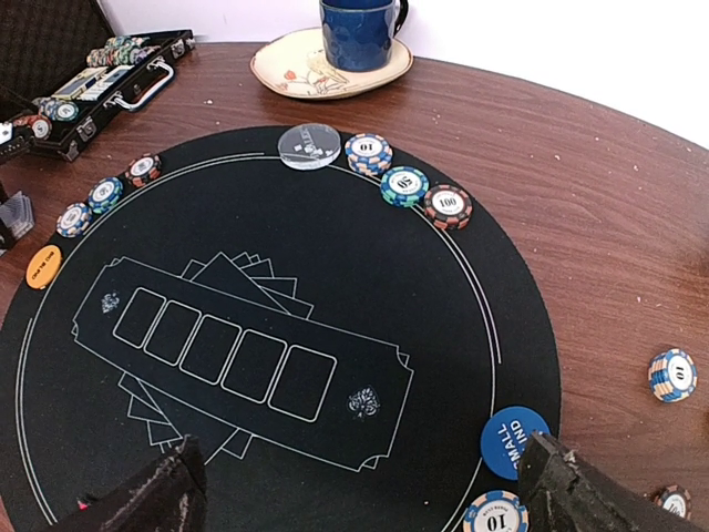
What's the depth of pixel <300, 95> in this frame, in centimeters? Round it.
37 centimeters
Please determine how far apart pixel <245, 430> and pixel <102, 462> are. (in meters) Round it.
0.12 meters
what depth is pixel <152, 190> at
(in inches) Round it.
13 inches
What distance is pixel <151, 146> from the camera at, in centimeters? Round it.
37 centimeters
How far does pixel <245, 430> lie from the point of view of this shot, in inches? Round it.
8 inches
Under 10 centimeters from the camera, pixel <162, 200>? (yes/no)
no
